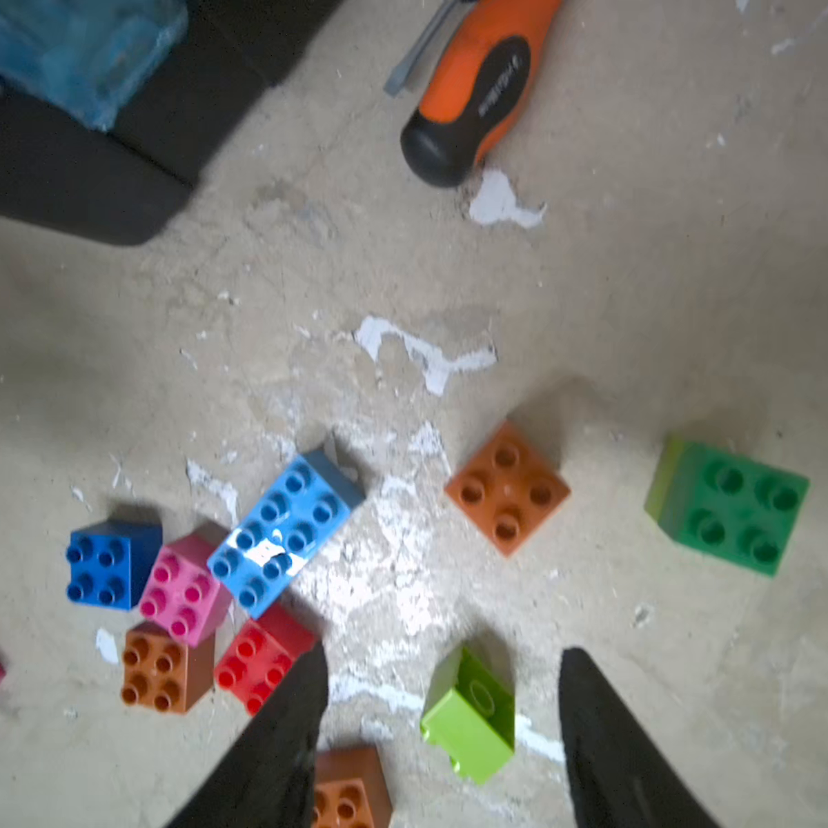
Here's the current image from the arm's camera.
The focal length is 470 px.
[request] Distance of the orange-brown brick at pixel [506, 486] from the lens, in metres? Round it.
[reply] It's roughly 0.16 m from the lens.
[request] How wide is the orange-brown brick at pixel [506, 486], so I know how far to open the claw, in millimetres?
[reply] Close to 32 mm.
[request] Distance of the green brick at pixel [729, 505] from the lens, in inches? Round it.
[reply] 6 in from the camera.
